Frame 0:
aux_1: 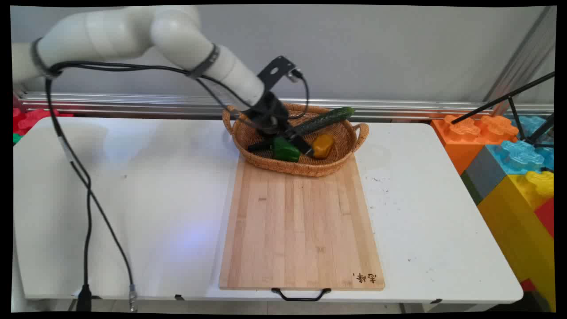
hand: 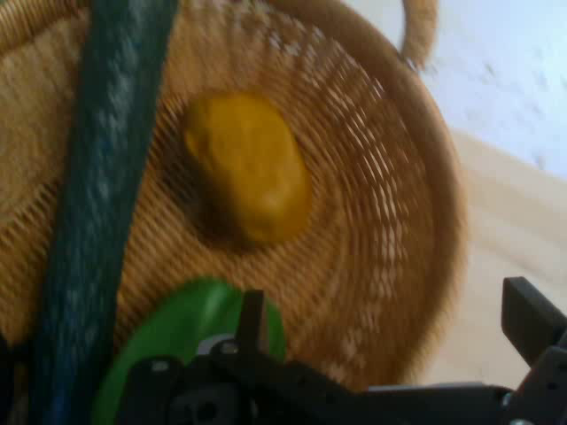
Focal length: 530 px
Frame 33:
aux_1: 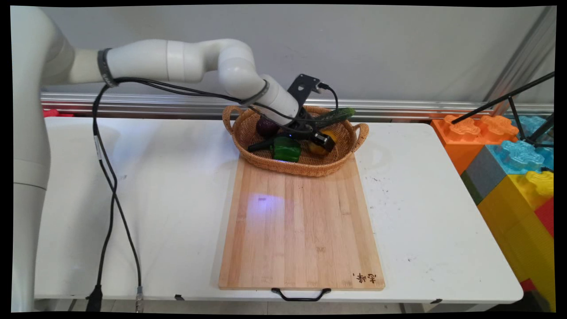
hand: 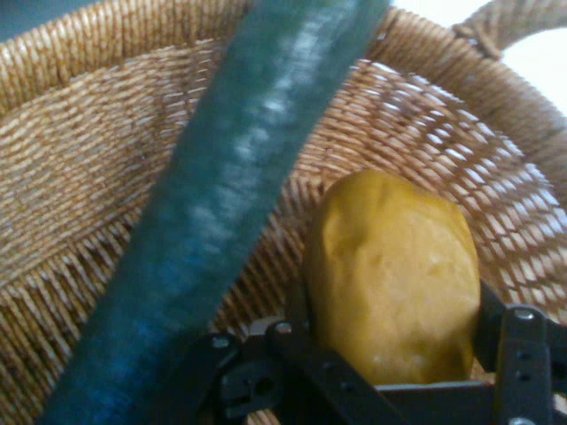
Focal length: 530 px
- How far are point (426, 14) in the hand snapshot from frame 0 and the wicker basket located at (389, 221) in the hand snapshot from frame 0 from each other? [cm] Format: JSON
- {"result_cm": 11.2}
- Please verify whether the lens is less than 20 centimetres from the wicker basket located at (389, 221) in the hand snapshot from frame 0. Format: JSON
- {"result": false}
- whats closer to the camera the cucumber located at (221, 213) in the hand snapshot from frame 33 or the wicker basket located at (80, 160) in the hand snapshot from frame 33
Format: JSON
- {"result": "cucumber"}
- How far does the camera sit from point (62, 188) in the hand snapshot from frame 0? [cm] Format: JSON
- {"result_cm": 25.0}
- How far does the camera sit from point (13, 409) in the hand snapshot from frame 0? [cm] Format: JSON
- {"result_cm": 26.2}
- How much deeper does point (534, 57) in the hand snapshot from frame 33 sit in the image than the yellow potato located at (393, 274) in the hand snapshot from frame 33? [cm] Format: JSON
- {"result_cm": 15.0}
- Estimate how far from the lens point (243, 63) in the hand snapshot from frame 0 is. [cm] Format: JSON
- {"result_cm": 33.1}
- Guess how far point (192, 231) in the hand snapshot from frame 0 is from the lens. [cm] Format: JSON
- {"result_cm": 30.8}
